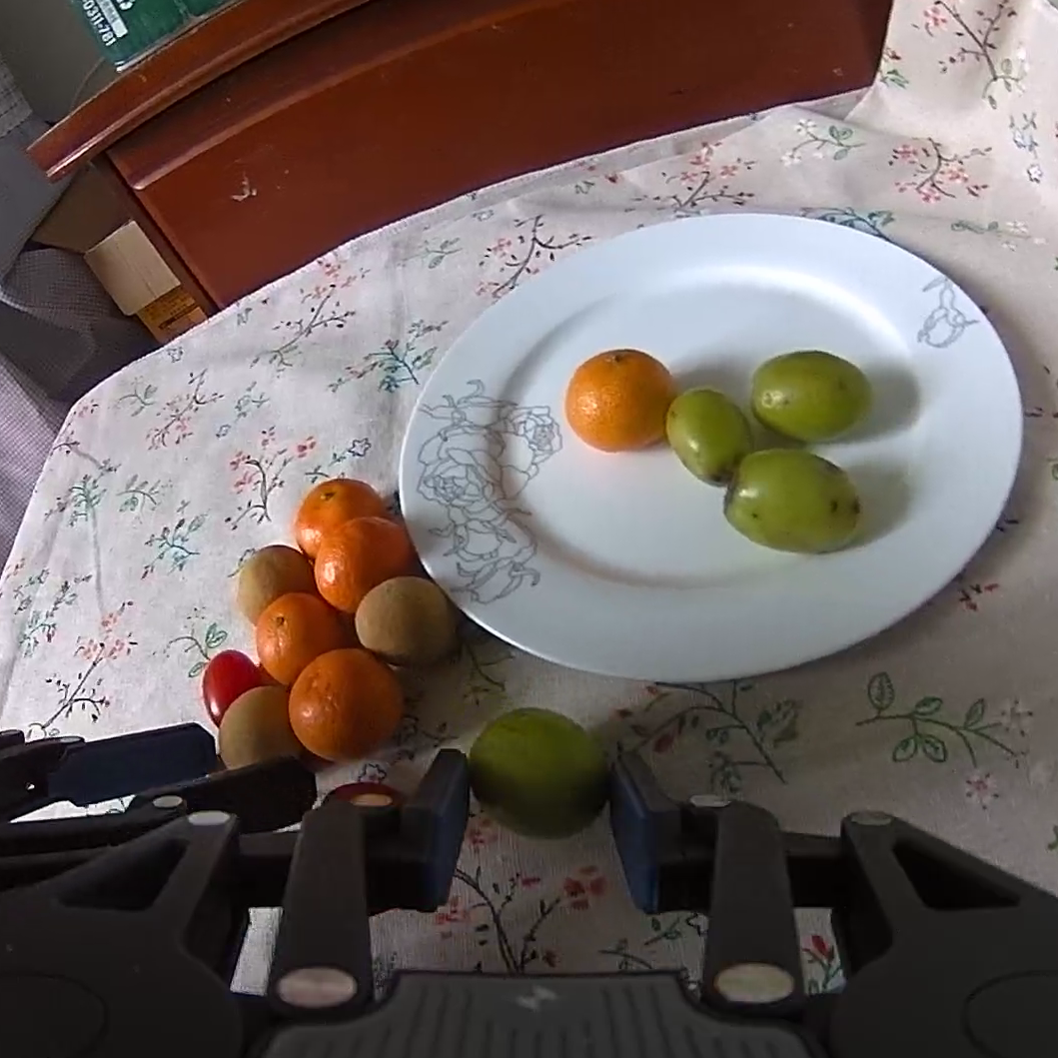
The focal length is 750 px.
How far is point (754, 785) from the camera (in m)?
0.171
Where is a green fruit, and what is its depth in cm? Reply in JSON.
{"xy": [538, 767], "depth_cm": 13.8}
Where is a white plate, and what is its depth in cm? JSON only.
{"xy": [644, 610], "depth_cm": 19.5}
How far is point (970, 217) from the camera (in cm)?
24.6
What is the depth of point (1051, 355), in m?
0.204
